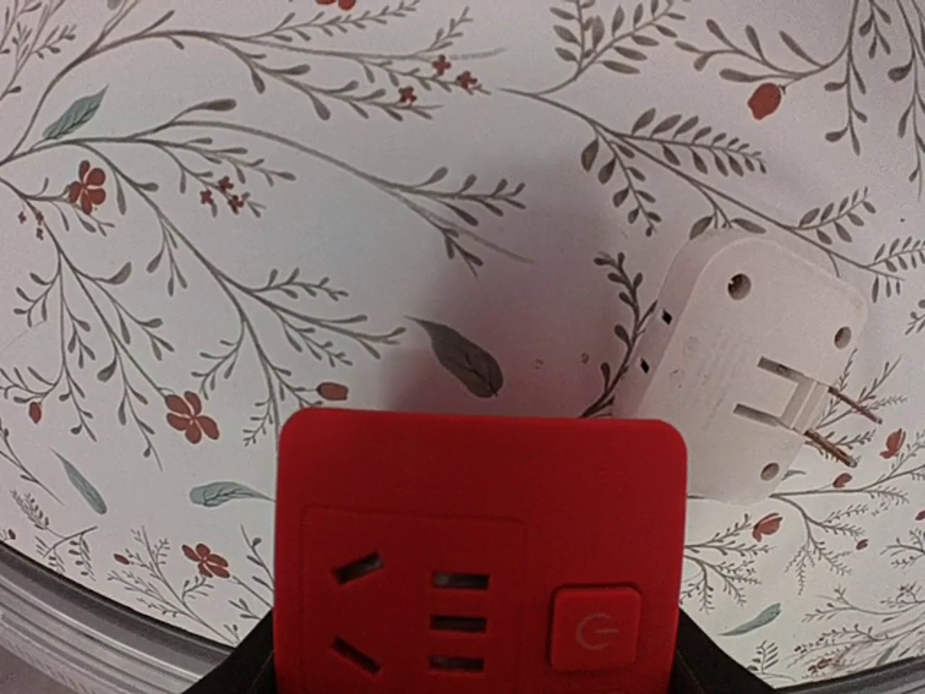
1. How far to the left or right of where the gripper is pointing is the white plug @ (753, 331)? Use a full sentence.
The arm's lateral step to align the jaws with the white plug @ (753, 331) is 6.4 centimetres to the right.
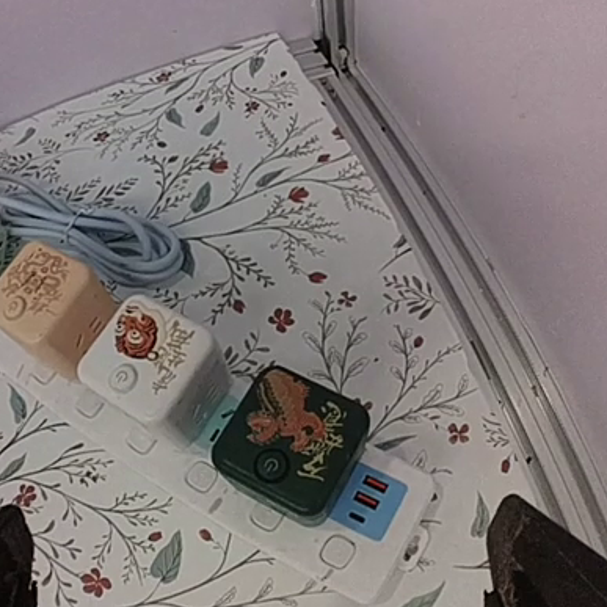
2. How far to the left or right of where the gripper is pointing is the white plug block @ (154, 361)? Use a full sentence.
The arm's lateral step to align the jaws with the white plug block @ (154, 361) is 4.8 centimetres to the left.
